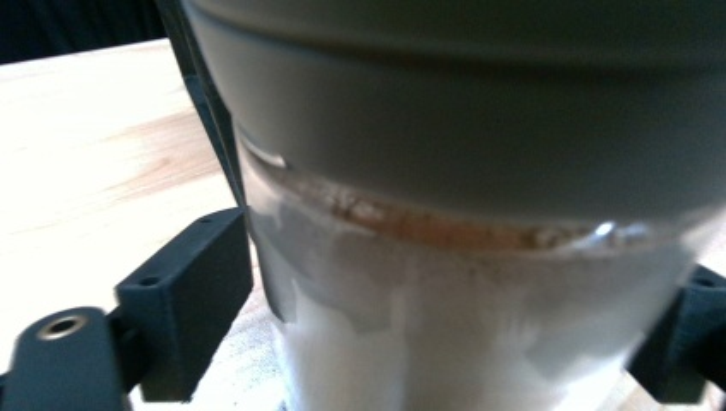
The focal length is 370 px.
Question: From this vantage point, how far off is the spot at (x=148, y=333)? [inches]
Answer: 2.7

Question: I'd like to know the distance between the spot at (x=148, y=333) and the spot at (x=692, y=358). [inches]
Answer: 4.1

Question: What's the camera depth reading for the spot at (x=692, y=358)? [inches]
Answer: 2.9

